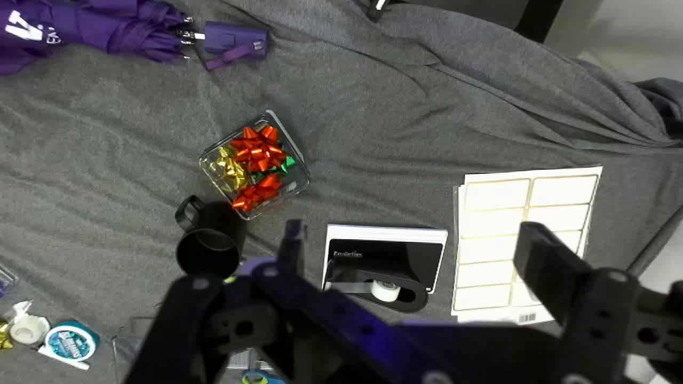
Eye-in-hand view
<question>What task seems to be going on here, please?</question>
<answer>A gripper seems to be reaching over assorted household and office items, perhaps to pick one up.</answer>
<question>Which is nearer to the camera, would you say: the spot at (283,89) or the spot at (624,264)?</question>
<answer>The spot at (283,89)</answer>
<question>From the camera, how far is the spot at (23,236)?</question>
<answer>23.3 inches</answer>
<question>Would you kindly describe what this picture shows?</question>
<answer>A dark gripper reaches over a grey cloth on which lie a purple umbrella, a clear container of shiny gift bows, a black mug, a black and white box, a black tape dispenser, sheets of blank labels and some small items.</answer>
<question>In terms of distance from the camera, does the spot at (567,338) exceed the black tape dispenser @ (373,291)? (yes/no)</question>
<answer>No</answer>
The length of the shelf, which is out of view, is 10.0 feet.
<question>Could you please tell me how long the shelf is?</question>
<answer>10.0 feet</answer>
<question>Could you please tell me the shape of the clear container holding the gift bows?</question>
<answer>The clear container is roughly square with rounded corners.</answer>
